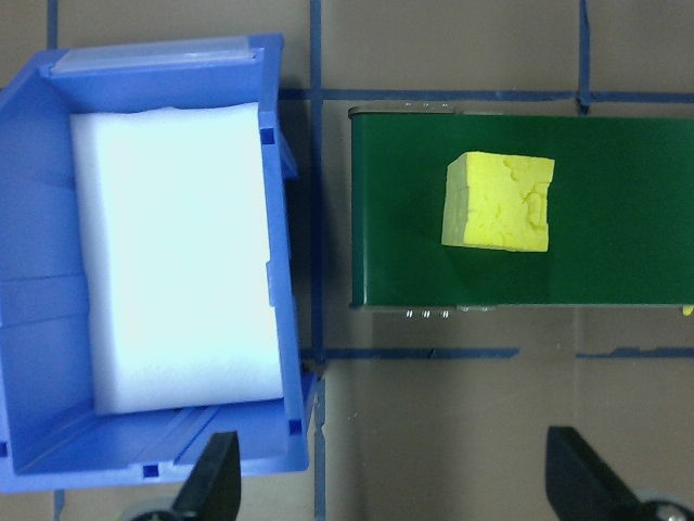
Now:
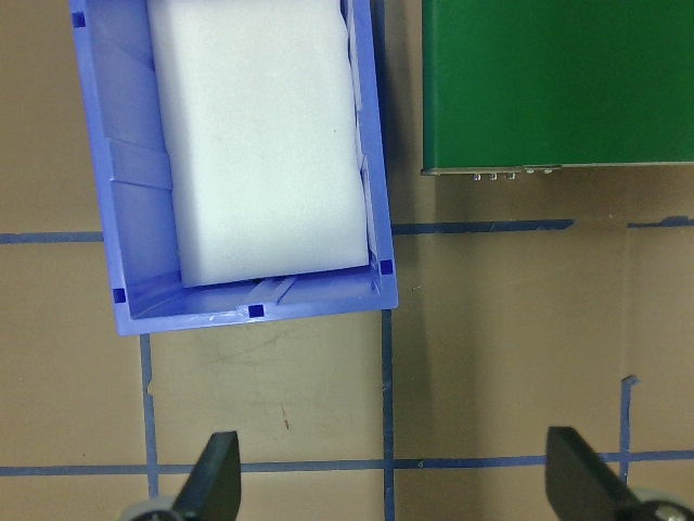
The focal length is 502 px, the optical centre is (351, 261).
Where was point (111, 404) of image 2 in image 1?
out of view
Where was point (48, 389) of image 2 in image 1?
out of view
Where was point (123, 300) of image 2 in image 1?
[5, 455]
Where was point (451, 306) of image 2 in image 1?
[389, 437]
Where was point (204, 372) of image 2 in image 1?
[121, 501]
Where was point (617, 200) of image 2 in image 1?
[565, 328]
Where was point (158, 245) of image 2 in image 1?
[63, 381]
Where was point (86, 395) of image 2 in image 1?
out of view
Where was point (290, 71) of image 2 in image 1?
[217, 193]
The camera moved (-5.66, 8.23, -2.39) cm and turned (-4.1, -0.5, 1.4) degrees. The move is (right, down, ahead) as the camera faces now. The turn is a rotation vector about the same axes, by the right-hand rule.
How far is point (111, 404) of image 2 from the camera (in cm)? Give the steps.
In image 1: out of view, so can't triangulate
Estimated depth ≈ 51.1 cm
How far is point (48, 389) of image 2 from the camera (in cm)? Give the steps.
In image 1: out of view, so can't triangulate
Estimated depth ≈ 51.0 cm
